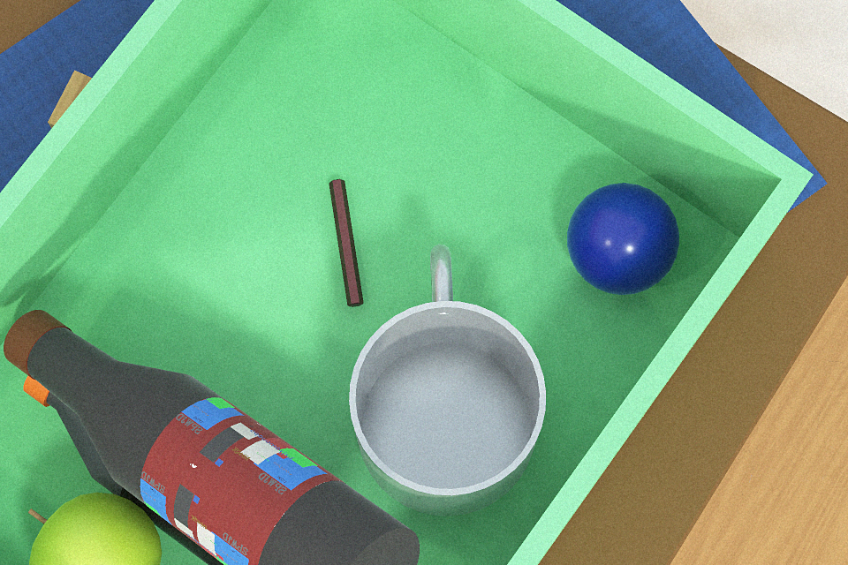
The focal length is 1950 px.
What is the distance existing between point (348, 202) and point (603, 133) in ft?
0.453

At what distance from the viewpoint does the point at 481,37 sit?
1.006 metres

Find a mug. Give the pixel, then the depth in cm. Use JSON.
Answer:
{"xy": [447, 403], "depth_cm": 99.6}

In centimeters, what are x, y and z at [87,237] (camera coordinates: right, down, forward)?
(-17.6, -2.4, 102.0)

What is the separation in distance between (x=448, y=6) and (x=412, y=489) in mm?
256

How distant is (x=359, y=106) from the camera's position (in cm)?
103.5

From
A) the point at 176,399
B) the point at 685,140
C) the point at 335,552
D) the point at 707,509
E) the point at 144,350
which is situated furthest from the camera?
the point at 707,509

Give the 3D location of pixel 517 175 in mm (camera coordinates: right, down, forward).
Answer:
(49, -56, 1026)

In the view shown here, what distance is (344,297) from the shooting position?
3.322ft

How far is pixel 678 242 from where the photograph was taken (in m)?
0.982

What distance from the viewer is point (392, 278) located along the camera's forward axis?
1.015 meters

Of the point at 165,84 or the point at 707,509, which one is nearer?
the point at 165,84

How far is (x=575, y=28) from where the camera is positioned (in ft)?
3.021

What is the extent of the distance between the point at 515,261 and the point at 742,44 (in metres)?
0.410

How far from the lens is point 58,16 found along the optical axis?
1051 mm

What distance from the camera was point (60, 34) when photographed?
3.439 ft

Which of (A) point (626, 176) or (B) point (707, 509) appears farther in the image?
(B) point (707, 509)

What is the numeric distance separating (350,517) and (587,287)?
0.787 ft

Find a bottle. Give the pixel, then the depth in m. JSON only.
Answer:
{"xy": [207, 460], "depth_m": 0.854}
